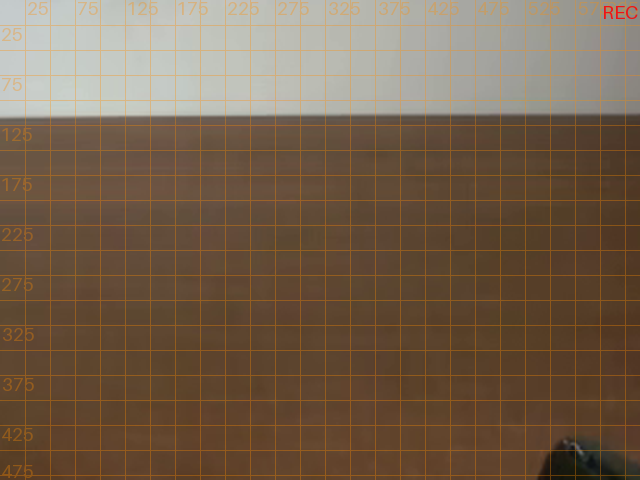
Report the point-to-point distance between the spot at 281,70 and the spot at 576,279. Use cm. 28.0 cm
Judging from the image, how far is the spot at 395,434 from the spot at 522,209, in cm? 22.5 cm
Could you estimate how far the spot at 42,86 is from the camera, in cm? 59.2 cm
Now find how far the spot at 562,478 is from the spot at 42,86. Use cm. 57.8 cm
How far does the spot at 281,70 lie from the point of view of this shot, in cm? 60.7 cm
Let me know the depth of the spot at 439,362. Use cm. 38.2 cm
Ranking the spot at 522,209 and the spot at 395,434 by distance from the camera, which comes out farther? The spot at 522,209
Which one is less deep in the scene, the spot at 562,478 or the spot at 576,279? The spot at 562,478
